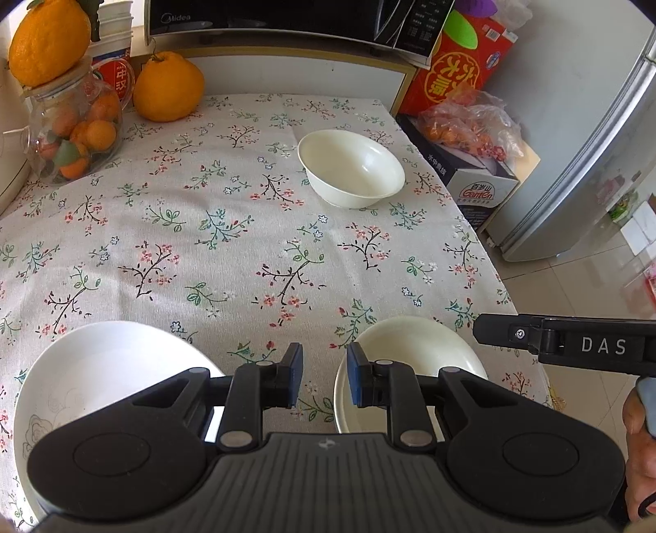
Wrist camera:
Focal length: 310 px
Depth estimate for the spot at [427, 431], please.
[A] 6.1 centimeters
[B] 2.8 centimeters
[A] 6.1 centimeters
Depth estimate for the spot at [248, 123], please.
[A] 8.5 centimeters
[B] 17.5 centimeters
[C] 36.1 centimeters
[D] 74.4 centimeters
[C] 36.1 centimeters
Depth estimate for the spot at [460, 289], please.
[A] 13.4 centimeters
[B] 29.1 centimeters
[B] 29.1 centimeters
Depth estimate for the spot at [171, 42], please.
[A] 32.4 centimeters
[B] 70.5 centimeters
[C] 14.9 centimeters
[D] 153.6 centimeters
[A] 32.4 centimeters
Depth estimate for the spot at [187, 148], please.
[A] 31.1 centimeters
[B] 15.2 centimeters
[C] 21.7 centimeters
[A] 31.1 centimeters
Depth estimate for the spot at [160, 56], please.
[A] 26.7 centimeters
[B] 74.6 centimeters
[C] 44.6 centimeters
[A] 26.7 centimeters
